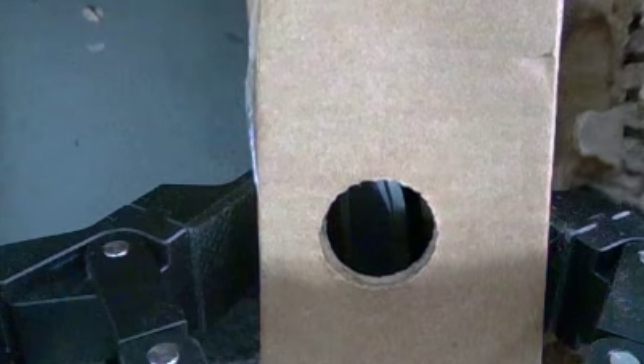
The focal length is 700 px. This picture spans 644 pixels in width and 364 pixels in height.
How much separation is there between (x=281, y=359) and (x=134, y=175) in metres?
0.27

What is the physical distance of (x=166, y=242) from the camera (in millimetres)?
113

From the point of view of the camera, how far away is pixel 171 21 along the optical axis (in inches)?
14.23

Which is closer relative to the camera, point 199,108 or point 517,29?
point 517,29

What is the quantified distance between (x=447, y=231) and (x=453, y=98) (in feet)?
0.08

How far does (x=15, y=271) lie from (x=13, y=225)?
0.30 meters

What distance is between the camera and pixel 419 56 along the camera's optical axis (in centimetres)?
11.7

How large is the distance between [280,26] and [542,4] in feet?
0.14

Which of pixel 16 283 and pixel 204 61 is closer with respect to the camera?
pixel 16 283

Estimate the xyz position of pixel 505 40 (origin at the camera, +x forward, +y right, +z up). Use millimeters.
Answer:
(115, 31, 24)

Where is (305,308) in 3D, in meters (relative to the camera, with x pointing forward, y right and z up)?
(0.126, -0.003, -0.022)

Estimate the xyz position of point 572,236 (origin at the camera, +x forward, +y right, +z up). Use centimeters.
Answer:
(12.0, 4.3, -0.9)

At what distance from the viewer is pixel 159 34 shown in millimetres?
363

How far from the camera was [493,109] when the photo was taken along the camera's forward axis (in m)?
0.12

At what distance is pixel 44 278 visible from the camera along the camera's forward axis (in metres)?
0.11

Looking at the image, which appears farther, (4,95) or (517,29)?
(4,95)

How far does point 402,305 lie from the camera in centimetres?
12.5

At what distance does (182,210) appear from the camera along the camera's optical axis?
0.12 metres

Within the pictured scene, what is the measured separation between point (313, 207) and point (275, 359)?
0.095ft

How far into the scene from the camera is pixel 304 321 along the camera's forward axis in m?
0.13

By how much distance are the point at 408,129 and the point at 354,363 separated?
0.141 feet
